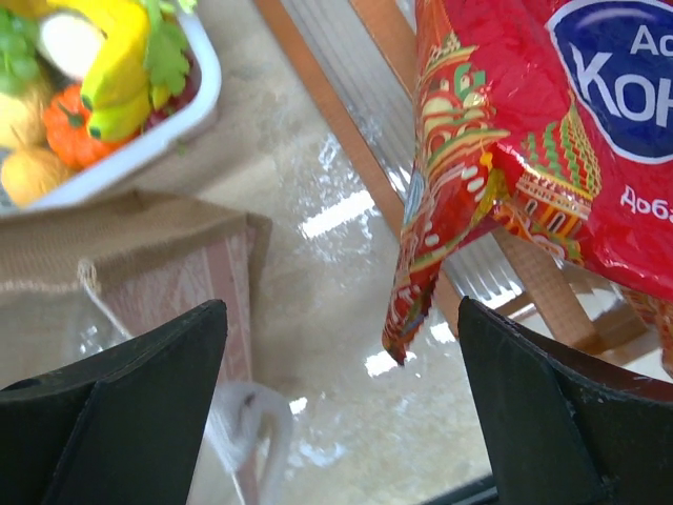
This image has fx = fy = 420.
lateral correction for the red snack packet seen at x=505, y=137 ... right
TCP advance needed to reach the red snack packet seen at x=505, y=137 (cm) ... 1.0
